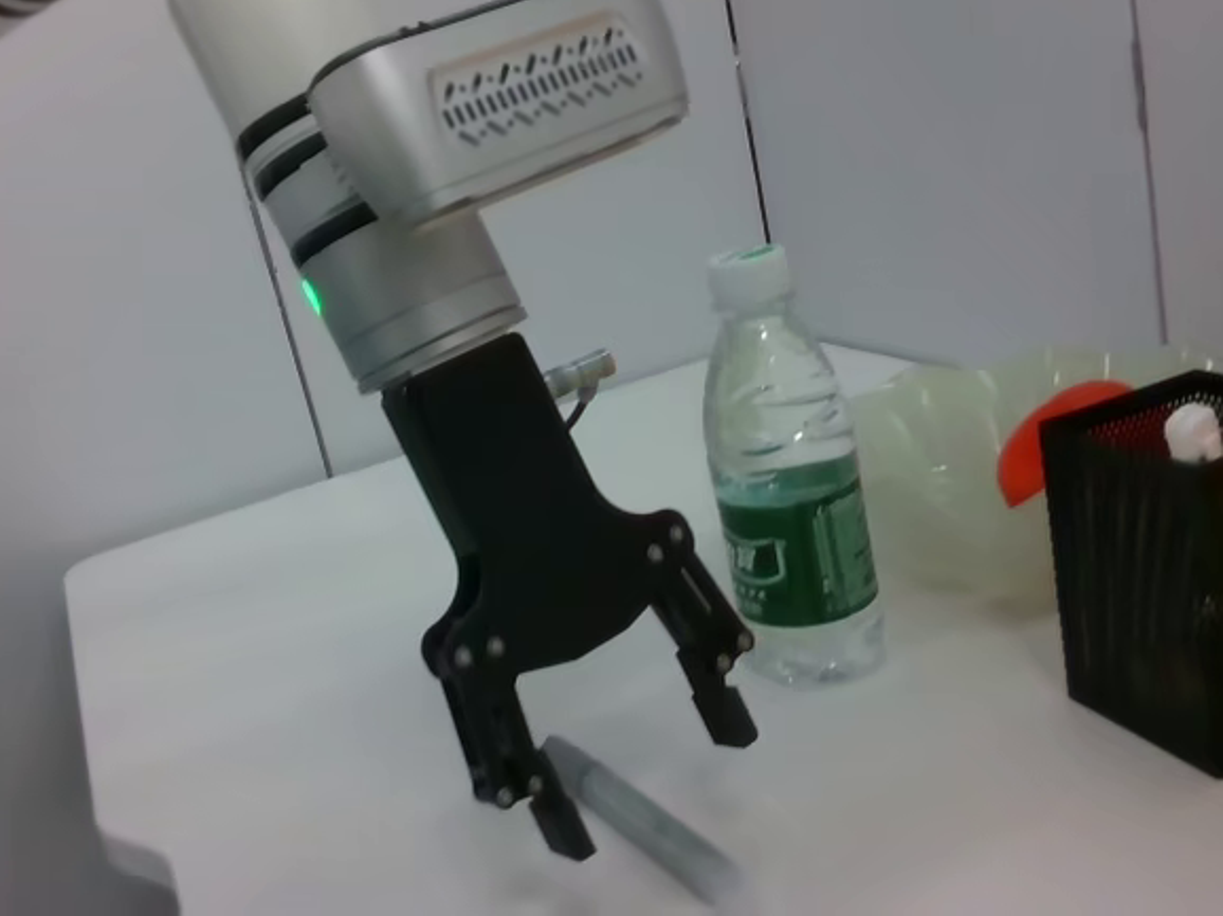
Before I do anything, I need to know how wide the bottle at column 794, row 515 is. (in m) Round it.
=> Looks like 0.06 m.
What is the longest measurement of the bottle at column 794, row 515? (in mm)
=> Best guess, 182 mm.
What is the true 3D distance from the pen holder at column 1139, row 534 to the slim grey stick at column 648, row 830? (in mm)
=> About 192 mm.
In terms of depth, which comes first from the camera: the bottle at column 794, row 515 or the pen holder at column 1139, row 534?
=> That would be the pen holder.
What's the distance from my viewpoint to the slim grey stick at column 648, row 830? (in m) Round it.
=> Depth: 0.45 m.
